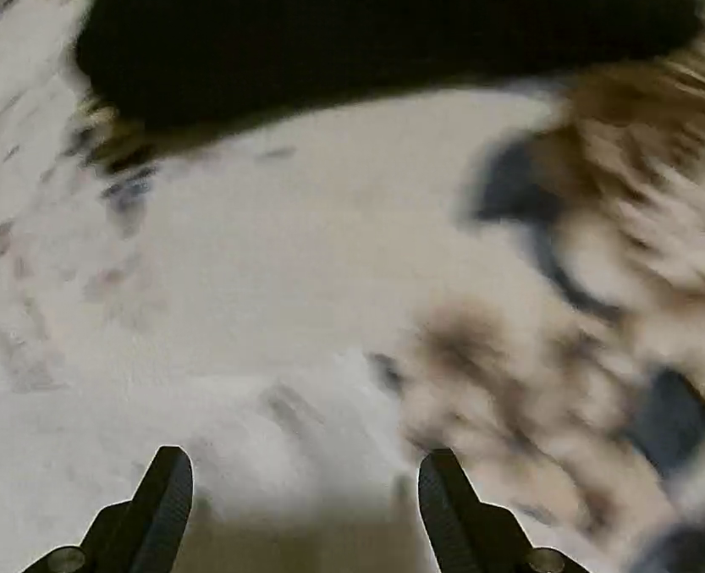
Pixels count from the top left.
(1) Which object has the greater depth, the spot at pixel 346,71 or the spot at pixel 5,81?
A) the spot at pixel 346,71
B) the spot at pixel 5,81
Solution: B) the spot at pixel 5,81
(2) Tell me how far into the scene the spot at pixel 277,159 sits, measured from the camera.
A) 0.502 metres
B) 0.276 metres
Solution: B) 0.276 metres
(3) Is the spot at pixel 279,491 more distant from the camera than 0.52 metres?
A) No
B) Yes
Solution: A) No
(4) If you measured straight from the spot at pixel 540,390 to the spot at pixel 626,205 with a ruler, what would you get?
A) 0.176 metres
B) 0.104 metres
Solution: B) 0.104 metres
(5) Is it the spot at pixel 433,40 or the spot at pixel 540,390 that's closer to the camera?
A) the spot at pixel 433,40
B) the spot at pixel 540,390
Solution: B) the spot at pixel 540,390
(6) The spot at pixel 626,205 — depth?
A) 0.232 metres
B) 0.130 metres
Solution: A) 0.232 metres
